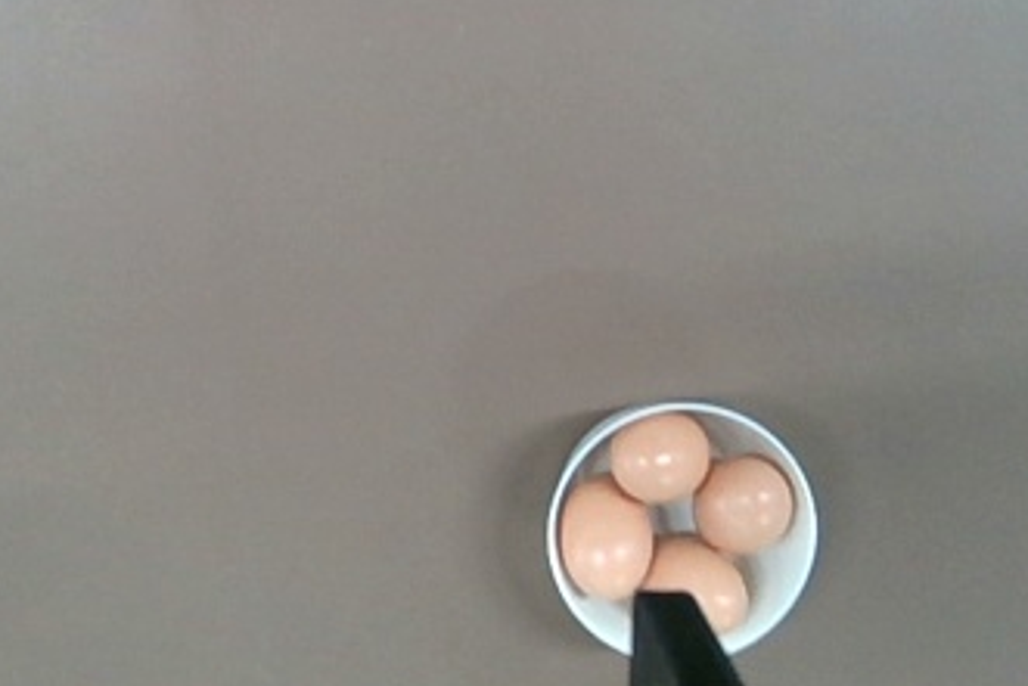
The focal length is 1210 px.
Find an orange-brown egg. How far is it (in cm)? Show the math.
Location: (604, 529)
Endpoints: (607, 479), (607, 597)
Apparent span = 597 − 479 = 118 px
Real span ≈ 5.0 cm
Distance from the camera = focal length × real span / apparent span = 1210 × 5.0 / 118 = 51.3 cm
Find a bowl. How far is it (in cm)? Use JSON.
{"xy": [777, 569], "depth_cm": 53.6}
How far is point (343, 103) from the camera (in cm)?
55.7
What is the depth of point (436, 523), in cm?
57.4
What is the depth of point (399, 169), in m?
0.560
